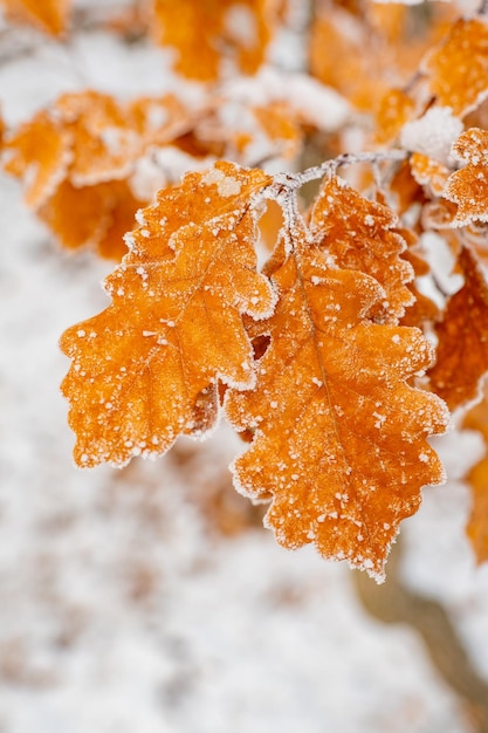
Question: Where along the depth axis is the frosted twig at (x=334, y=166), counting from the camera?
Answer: 25.3 cm

